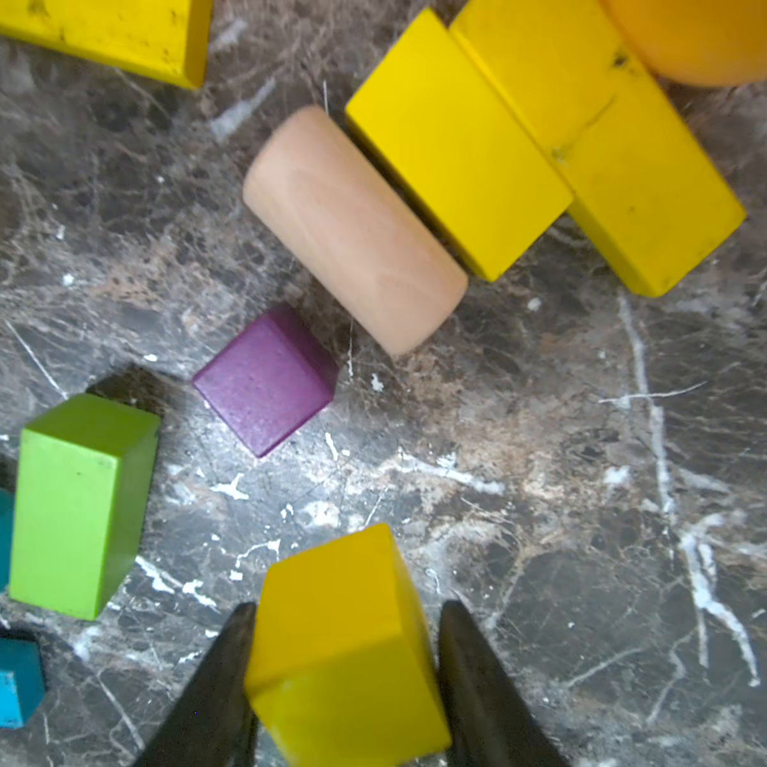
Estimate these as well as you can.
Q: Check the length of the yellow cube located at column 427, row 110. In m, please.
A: approximately 0.060 m
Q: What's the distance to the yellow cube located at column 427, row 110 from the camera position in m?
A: approximately 0.113 m
